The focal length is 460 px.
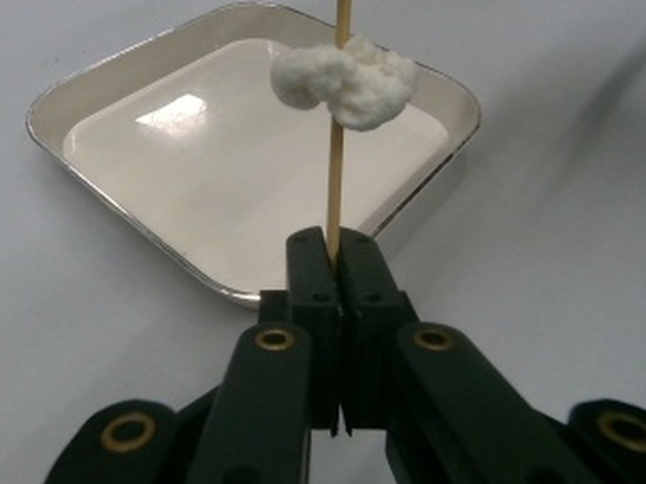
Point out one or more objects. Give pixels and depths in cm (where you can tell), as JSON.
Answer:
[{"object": "thin wooden skewer", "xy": [335, 180]}, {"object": "square white tray", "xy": [92, 101], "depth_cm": 20.1}]

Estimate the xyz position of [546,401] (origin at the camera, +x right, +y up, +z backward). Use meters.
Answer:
(0.066, -0.047, -0.143)

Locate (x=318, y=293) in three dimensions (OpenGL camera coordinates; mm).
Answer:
(-1, -9, -83)

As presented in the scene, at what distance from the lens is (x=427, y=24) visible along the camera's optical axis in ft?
0.950

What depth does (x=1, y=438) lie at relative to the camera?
119mm

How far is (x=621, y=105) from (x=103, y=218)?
25.6 centimetres

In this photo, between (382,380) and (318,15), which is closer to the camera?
(382,380)

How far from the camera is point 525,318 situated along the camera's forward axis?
163 mm

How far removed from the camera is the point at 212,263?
0.529 ft

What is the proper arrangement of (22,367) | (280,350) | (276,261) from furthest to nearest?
(276,261) → (22,367) → (280,350)

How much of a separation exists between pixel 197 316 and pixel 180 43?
0.151 meters

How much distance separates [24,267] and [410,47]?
22.8cm

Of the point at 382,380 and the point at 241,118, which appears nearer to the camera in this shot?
the point at 382,380

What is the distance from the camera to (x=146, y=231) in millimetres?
147

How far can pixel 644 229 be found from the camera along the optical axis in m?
0.195

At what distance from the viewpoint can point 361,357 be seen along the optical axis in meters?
0.078

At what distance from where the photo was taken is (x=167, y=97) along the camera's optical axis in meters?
0.217

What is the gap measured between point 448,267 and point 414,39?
0.540ft
